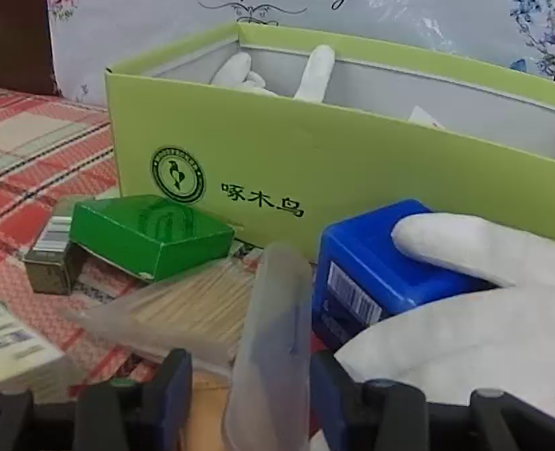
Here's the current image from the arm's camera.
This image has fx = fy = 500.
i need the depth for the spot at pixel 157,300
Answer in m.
0.211
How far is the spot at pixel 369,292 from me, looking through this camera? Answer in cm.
17.6
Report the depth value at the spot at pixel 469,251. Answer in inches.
6.6
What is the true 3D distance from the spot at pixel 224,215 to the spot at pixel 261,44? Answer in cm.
17.3
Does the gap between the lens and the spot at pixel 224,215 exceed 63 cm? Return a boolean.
false
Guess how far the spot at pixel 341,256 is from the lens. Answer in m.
0.187
